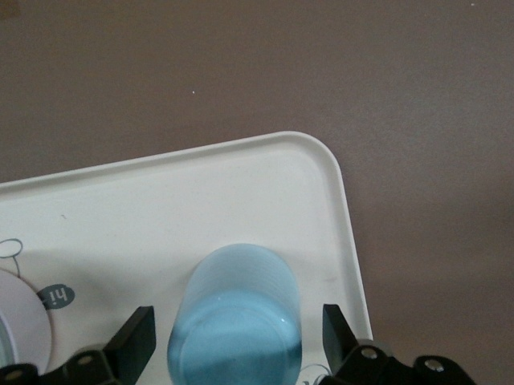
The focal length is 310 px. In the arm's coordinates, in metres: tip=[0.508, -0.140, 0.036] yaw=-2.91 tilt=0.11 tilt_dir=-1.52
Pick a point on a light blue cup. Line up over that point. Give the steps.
Light blue cup: at (236, 333)
Going straight down, the gripper lands at: (239, 313)
Offset right in the picture: about 0.001 m
Offset up in the picture: about 0.008 m (measured parallel to the ground, though from here the point appears below the landing spot)
Picture right, in the arm's axes = (cos(yaw), sin(yaw)) = (cos(-2.91), sin(-2.91)) = (-0.973, -0.230)
Picture up, in the arm's axes = (-sin(yaw), cos(yaw)) = (0.230, -0.973)
Move = offset right * picture right + offset up * picture up = 0.001 * (-0.973, -0.230) + 0.008 * (0.230, -0.973) = (0.001, -0.008) m
New position = tip + move = (0.508, -0.140) + (0.001, -0.008) = (0.509, -0.148) m
Distance to move = sqrt(0.001^2 + (-0.008)^2) = 0.008 m
Lined up before the move (within 0.02 m)? 0.008 < 0.02, so yes
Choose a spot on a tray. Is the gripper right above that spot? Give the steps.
Tray: at (116, 234)
Going straight down, the gripper lands at: (239, 313)
Offset right in the picture: about -0.083 m
Offset up in the picture: about 0.039 m
Picture right, in the arm's axes = (cos(yaw), sin(yaw)) = (cos(-2.91), sin(-2.91)) = (-0.973, -0.230)
Picture up, in the arm's axes = (-sin(yaw), cos(yaw)) = (0.230, -0.973)
Move = offset right * picture right + offset up * picture up = -0.083 * (-0.973, -0.230) + 0.039 * (0.230, -0.973) = (0.090, -0.019) m
New position = tip + move = (0.508, -0.140) + (0.090, -0.019) = (0.598, -0.159) m
Distance to move = sqrt(0.090^2 + (-0.019)^2) = 0.092 m
Lined up (within 0.02 m)? 0.092 >= 0.02, so no
